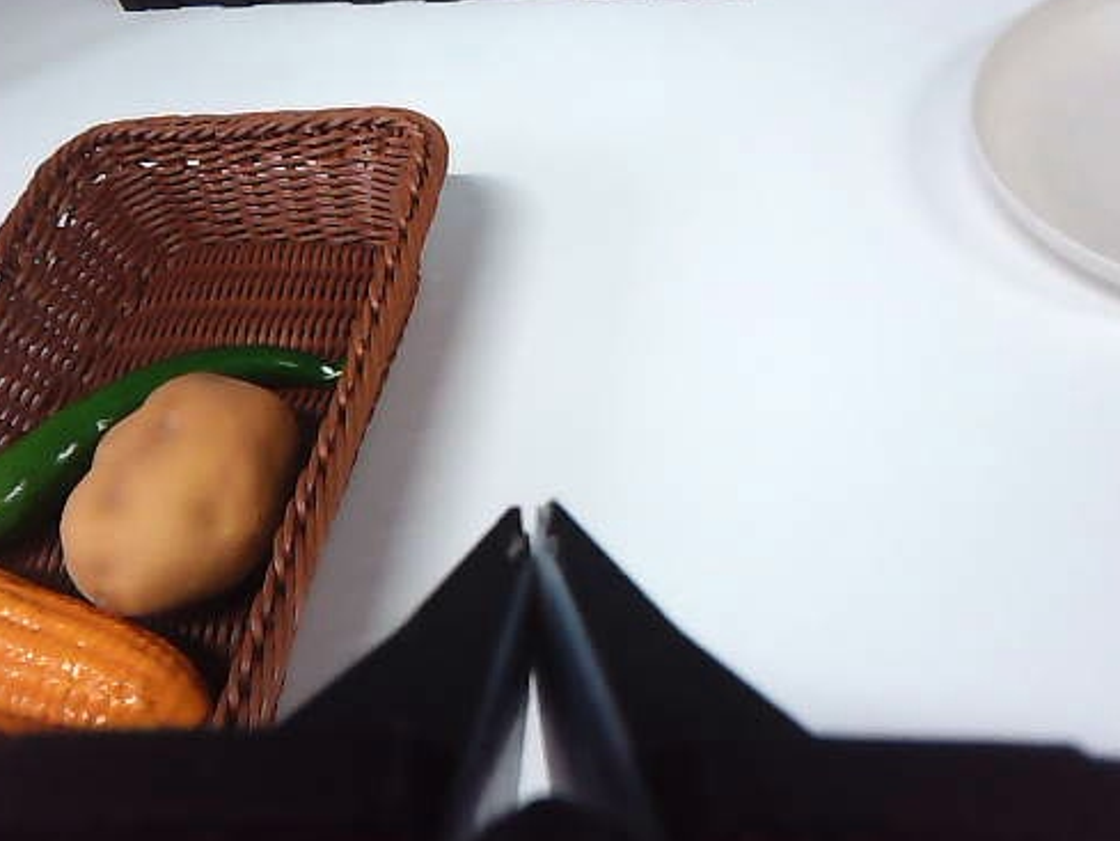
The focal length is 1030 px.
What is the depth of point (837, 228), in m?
0.439
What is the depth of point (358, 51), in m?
0.591
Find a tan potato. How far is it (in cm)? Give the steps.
Position in the image: (168, 521)
Edge pixels: (133, 614), (224, 379)
Size in the image = √((224 − 133)² + (614 − 379)²) = 252 px
Real size ≈ 8.0 cm
Distance = focal length × real size / size in the image = 1030 × 8.0 / 252 = 32.7 cm
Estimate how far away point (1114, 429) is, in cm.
35.6
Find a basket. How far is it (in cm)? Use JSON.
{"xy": [159, 239], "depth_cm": 48.8}
